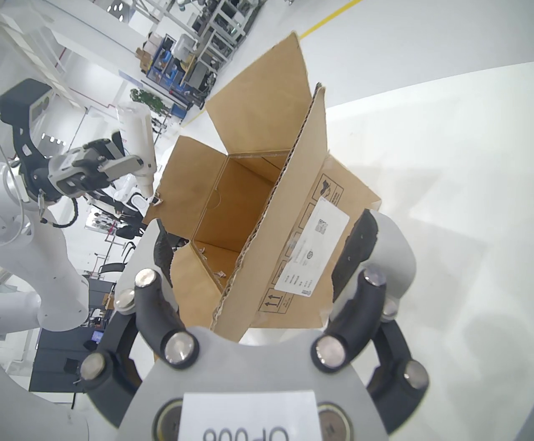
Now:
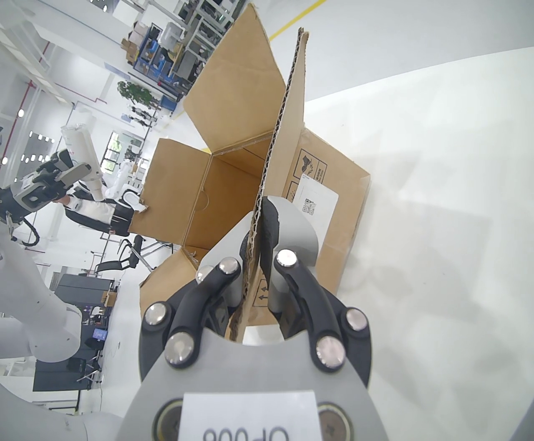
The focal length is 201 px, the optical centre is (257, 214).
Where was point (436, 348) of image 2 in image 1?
[436, 358]
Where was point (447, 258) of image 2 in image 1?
[448, 271]
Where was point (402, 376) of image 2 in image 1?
hidden
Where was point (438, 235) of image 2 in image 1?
[439, 249]
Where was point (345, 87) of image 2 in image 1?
[351, 101]
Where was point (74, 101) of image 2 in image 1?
[87, 106]
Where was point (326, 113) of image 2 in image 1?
[333, 127]
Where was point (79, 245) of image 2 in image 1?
[84, 247]
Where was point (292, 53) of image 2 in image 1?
hidden
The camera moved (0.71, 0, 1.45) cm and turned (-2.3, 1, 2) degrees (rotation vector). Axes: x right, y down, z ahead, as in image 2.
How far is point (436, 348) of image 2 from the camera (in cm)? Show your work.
In image 1: (436, 358)
Lens distortion: too large to triangulate
Estimated depth ≈ 20.1 cm
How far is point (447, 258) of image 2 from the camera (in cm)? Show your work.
In image 1: (448, 271)
Lens distortion: too large to triangulate
Estimated depth ≈ 21.7 cm
